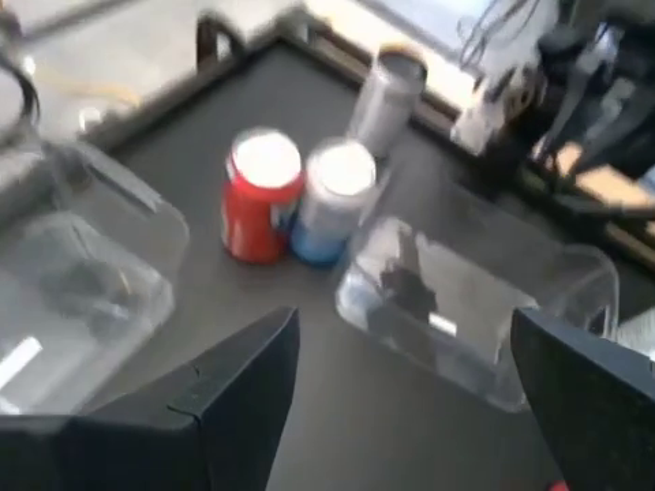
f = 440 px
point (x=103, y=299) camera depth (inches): 15.8
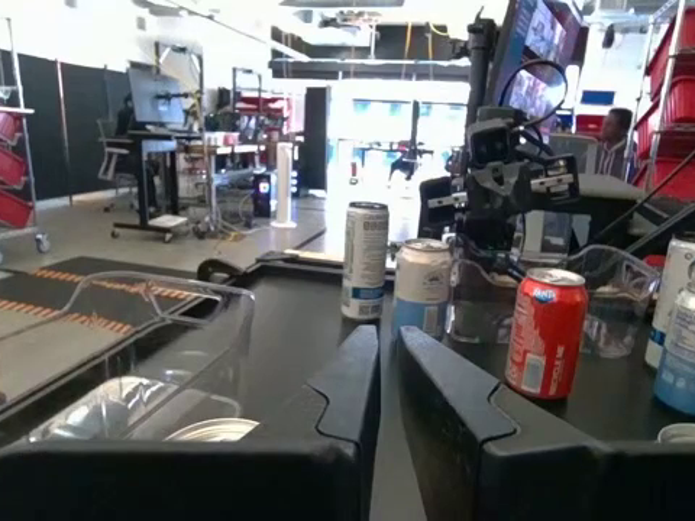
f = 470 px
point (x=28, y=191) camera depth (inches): 151.7
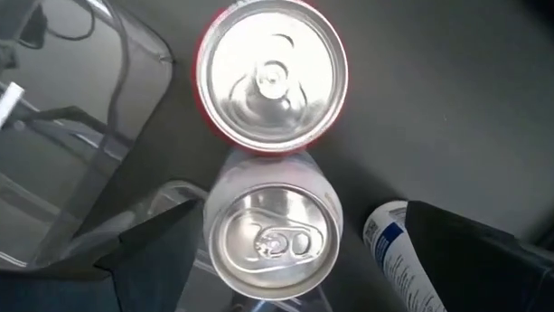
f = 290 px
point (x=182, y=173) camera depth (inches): 9.4
